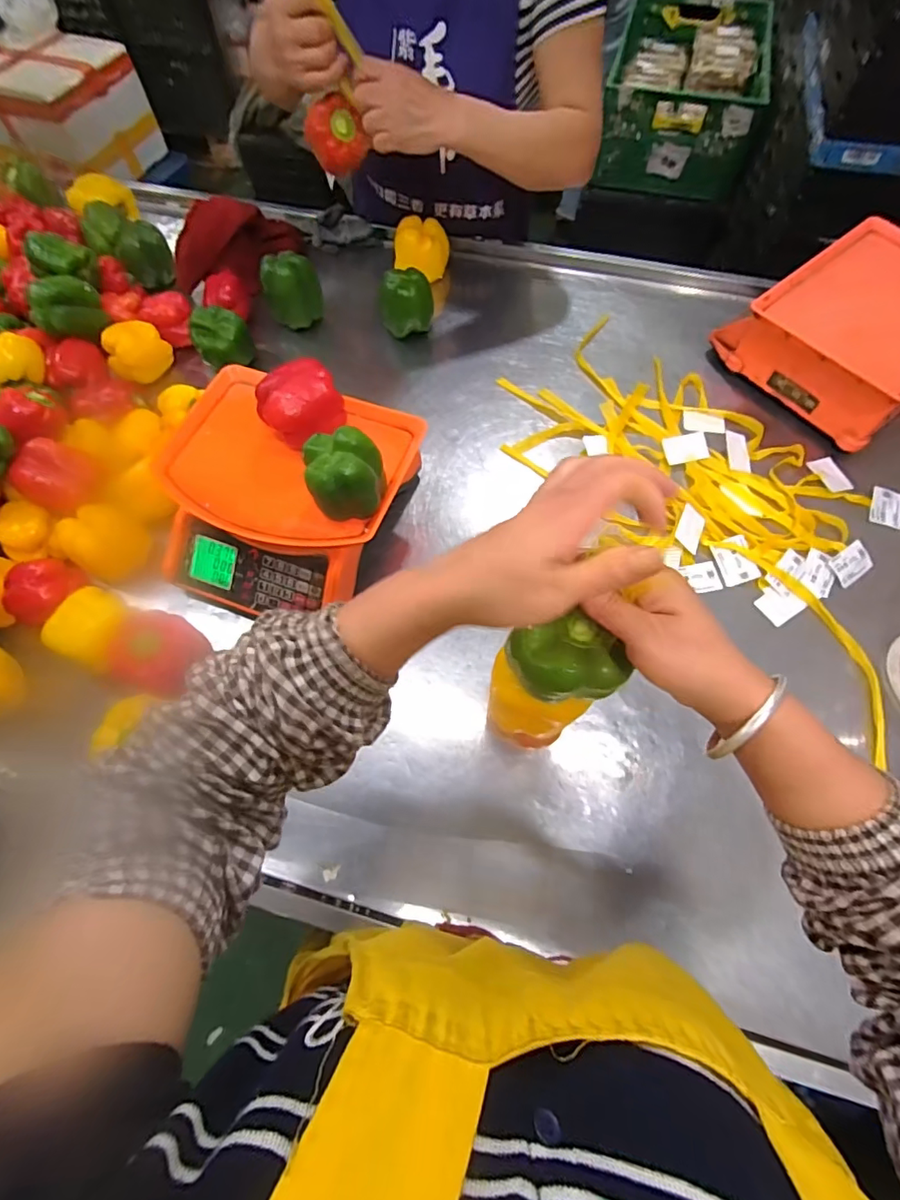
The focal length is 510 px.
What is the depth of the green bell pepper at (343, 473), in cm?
53.8
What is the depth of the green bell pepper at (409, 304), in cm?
84.5
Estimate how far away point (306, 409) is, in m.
0.550
